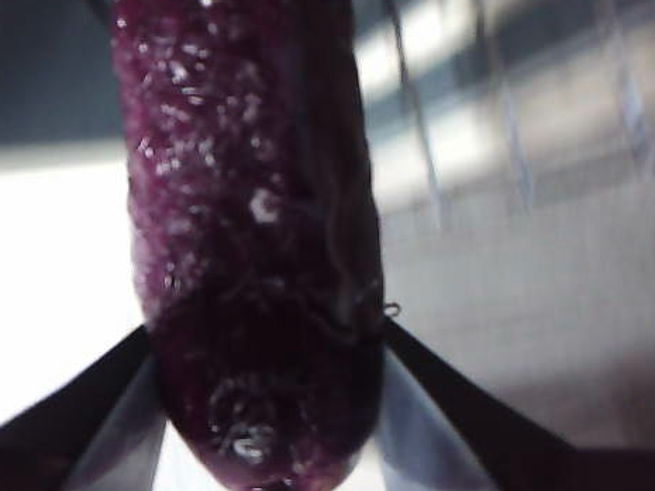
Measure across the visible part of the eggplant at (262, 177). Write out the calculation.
True size ~ 3.8 cm
Edge pixels: (128, 191), (369, 167)
Size in pixels = sqrt((369 - 128)**2 + (191 - 167)**2) = 242 px
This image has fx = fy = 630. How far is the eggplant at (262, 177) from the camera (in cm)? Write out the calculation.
Depth = focal length * true size / size in pixels = 630 * 3.8 / 242 = 9.9 cm
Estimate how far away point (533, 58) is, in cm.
21.1
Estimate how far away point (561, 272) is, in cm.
21.3
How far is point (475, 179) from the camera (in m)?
0.239
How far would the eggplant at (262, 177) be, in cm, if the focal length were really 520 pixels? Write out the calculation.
Depth = focal length * true size / size in pixels = 520 * 3.8 / 242 = 8.2 cm
